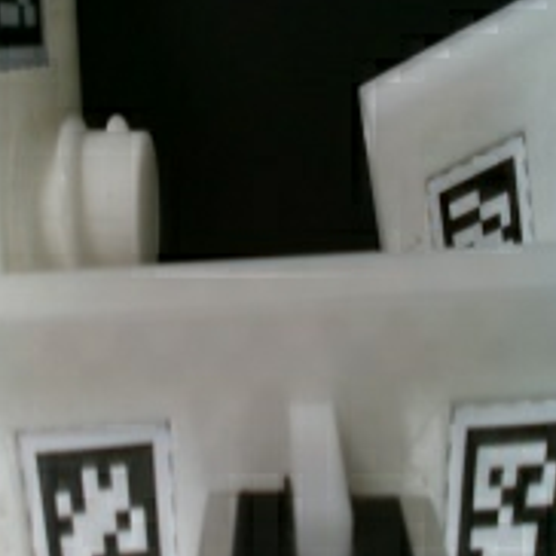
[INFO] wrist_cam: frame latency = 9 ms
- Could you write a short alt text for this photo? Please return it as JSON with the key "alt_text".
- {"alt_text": "Close-up of off-white parts with black-and-white square markers against a dark background"}
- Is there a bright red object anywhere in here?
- No, nothing bright red is visible.
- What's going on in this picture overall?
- It's a slightly blurry close-up of several off-white parts, some of them carrying square black-and-white coded markers. A wide pale piece runs across the lower part of the view, with a rounded knob-like part at the left and an angled piece at the right. Behind them the background is almost black.
- Determine whether the tagged panel at (273, 349) is positioned farther from the camera than point (230, 181).
- No.
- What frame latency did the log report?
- 9 ms
